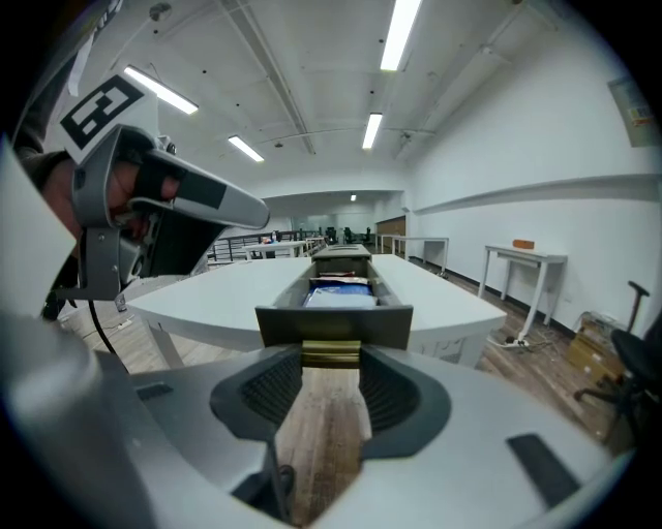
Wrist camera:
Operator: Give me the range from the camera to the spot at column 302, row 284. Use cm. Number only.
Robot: 21.2
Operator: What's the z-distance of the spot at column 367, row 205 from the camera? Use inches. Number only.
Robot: 243.8
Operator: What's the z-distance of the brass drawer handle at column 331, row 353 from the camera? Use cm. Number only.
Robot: 8.1
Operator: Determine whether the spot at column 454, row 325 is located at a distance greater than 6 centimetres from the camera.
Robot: Yes.
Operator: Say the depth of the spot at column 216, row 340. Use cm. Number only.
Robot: 19.4
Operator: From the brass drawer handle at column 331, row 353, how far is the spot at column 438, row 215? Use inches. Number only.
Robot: 154.7
